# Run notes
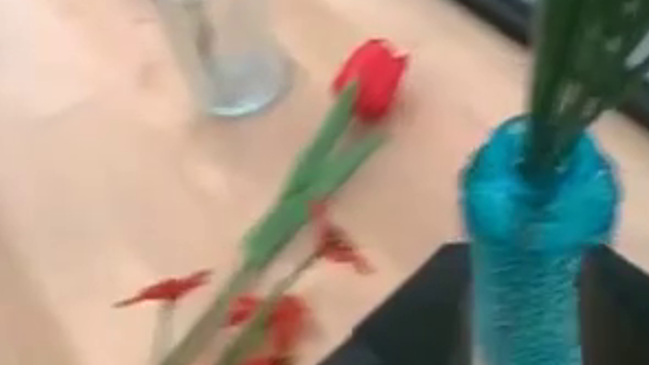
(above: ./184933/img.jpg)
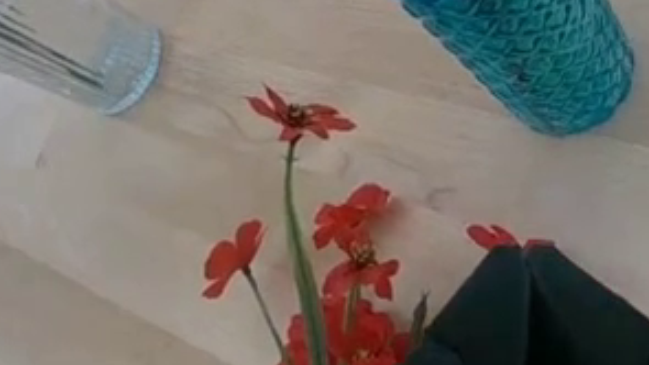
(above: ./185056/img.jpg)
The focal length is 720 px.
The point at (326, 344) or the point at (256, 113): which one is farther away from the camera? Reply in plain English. The point at (256, 113), by depth.
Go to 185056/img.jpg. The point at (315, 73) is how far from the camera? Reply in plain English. About 35.6cm from the camera.
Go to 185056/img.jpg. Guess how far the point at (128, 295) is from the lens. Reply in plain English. Looks like 38.6cm.
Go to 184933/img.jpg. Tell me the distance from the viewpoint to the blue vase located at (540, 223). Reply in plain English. 21.4cm, roughly.
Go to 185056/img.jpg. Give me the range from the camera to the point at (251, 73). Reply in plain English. Looks like 38.1cm.
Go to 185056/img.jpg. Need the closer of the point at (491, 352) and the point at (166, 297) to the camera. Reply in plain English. Pretty sure it's the point at (491, 352).
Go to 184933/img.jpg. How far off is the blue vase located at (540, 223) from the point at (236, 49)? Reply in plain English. I'd say 25.0cm.
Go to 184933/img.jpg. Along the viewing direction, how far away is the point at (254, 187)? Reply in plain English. Approximately 40.8cm.
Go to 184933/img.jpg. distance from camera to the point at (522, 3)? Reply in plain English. The camera is 44.2cm from the point at (522, 3).
